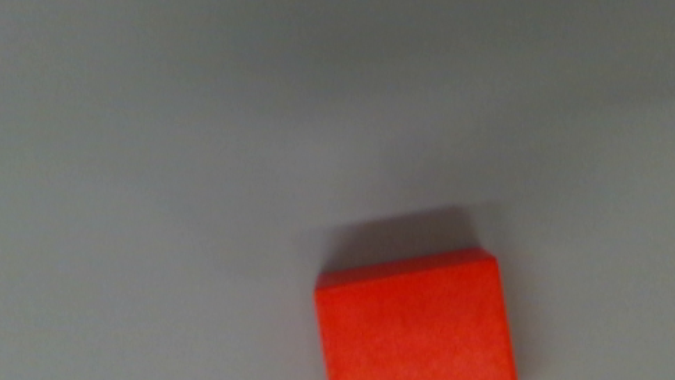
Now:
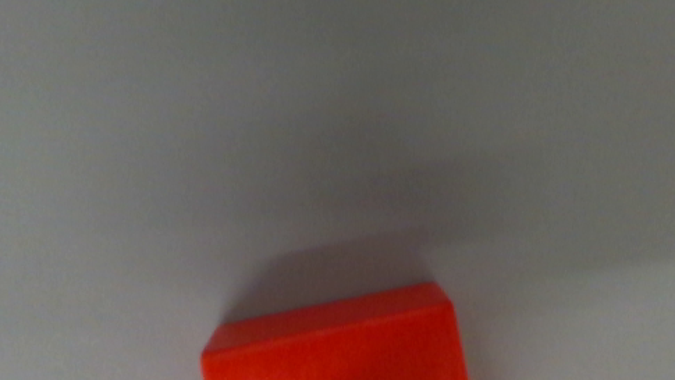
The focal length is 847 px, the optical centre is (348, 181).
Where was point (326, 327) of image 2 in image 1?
[404, 273]
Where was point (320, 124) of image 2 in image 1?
[400, 127]
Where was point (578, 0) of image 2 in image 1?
[596, 40]
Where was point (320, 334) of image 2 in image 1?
[400, 278]
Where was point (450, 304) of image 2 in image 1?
[494, 260]
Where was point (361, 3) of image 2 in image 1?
[433, 38]
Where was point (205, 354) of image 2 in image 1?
[316, 289]
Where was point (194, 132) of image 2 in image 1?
[308, 131]
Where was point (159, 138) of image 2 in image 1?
[282, 134]
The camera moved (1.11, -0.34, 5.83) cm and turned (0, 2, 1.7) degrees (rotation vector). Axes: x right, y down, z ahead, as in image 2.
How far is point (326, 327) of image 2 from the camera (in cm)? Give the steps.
In image 1: (404, 273)
Lens distortion: small
Corrected for the turn = (404, 273) rotated by (0, -2, -1.7) degrees = (377, 272)
Parallax in y = 272 - 327 = -55 px
Pixels from centre = 272 - 181 = 91 px
Depth = (focal length * move down - pixels from centre * move ahead) / parallax = (847 * (-0.34) - 91 * 5.83) / (-55) = (-287.98 - 530.53) / (-55) = -818.51 / (-55) = 14.9 cm
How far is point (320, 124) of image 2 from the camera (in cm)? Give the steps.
In image 1: (400, 127)
Lens distortion: small
Corrected for the turn = (400, 127) rotated by (0, -2, -1.7) degrees = (369, 126)
Parallax in x = 369 - 320 = 49 px
Pixels from centre = 369 - 348 = 21 px
Depth = (focal length * move right - pixels from centre * move ahead) / parallax = (847 * 1.11 - 21 * 5.83) / 49 = (940.17 - 122.43) / 49 = 817.74 / 49 = 16.7 cm
